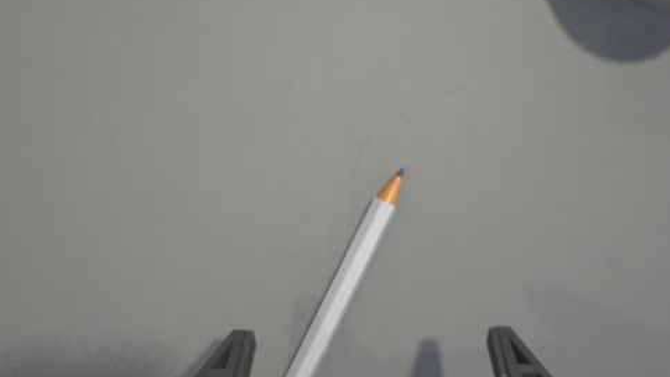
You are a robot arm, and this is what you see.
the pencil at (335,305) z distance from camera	6.6 inches.
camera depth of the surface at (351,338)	7.0 inches.
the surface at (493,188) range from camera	7.0 inches.
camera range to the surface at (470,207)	7.0 inches.
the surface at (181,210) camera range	6.6 inches.
